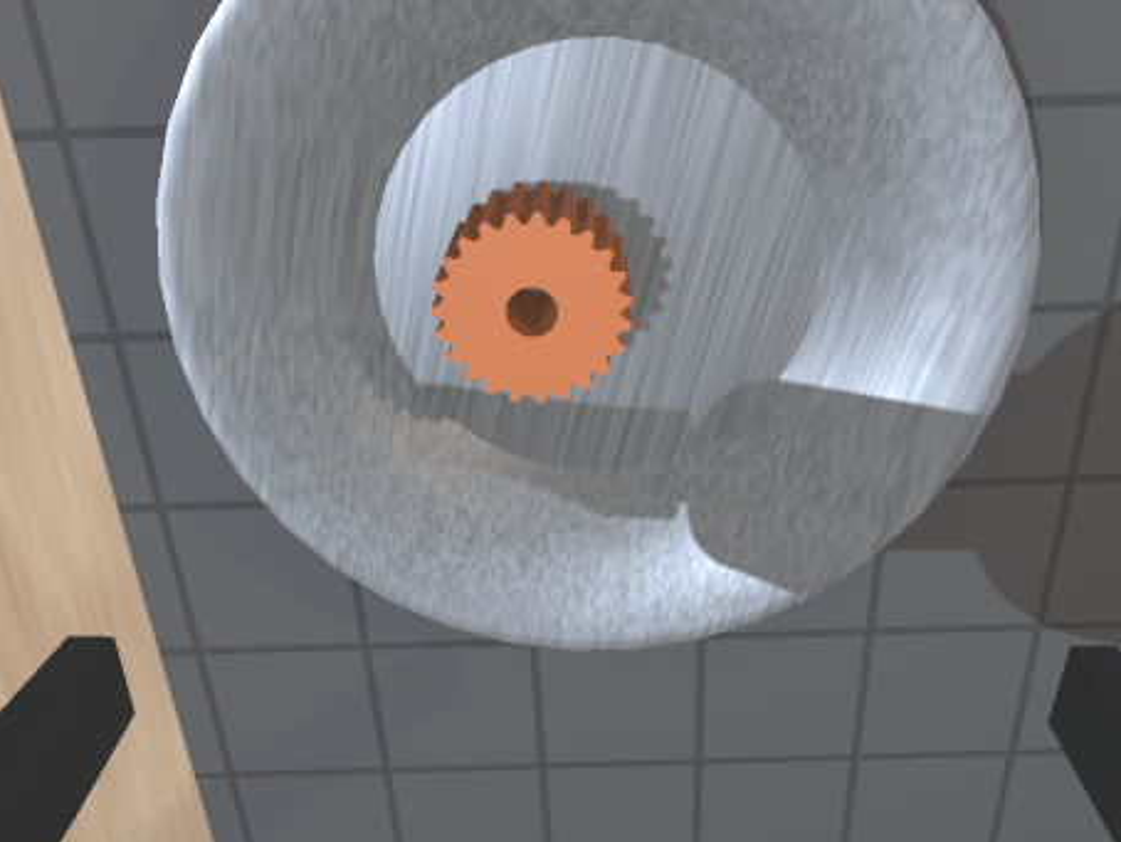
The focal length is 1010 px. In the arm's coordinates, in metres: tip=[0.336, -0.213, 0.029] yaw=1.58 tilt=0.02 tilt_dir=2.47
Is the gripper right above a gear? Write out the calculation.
Gear: at (532, 322)
Where the gripper would land: (587, 396)
Offset right in the picture: about -0.010 m
Offset up in the picture: about 0.020 m
Picture right, in the arm's axes = (cos(yaw), sin(yaw)) = (cos(1.58), sin(1.58)) = (-0.009, 1.000)
Picture up, in the arm's axes = (-sin(yaw), cos(yaw)) = (-1.000, -0.009)
Move = offset right * picture right + offset up * picture up = -0.010 * (-0.009, 1.000) + 0.020 * (-1.000, -0.009) = (-0.020, -0.010) m
New position = tip + move = (0.336, -0.213) + (-0.020, -0.010) = (0.316, -0.223) m
Length of the move = sqrt((-0.020)^2 + (-0.010)^2) = 0.022 m
Lined up (within 0.02 m)? 0.022 >= 0.02, so no
